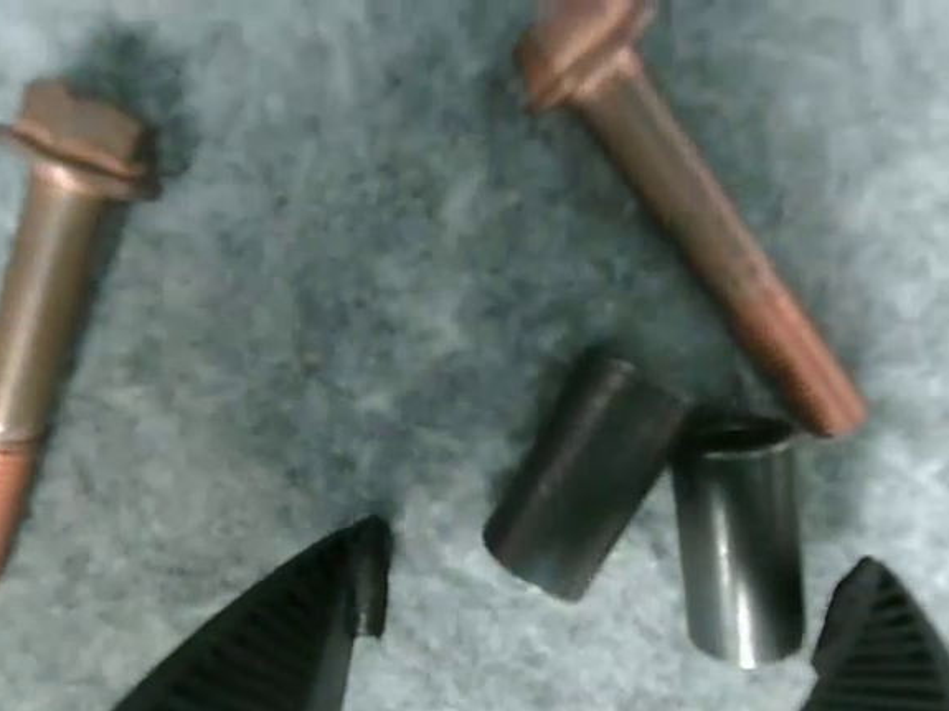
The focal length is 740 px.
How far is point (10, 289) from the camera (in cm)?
10.4
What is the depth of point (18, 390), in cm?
10.7
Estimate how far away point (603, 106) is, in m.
0.105
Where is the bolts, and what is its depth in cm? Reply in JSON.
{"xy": [40, 314], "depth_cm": 10.4}
